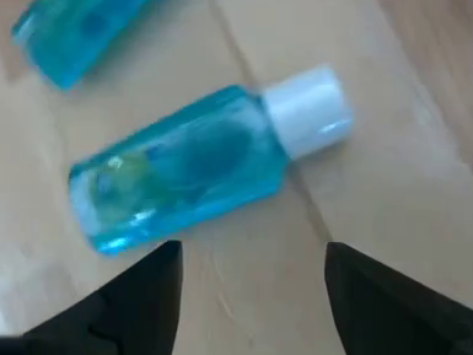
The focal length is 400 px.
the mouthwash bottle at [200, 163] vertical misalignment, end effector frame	up: 22 mm
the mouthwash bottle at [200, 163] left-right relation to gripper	left
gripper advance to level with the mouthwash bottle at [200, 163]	16 mm
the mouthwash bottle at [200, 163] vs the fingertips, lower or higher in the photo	higher
